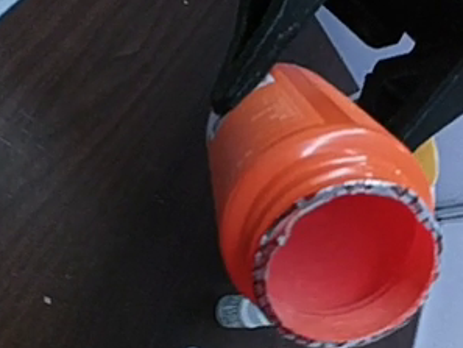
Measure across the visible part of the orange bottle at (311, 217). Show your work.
True size ≈ 4.8 cm
Endpoints: (242, 292), (390, 134)
Apparent size = sqrt((390 - 242)^2 + (292 - 134)^2) = 216 px
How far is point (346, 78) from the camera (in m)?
0.734
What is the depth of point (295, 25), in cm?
15.6
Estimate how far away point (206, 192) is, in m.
0.481
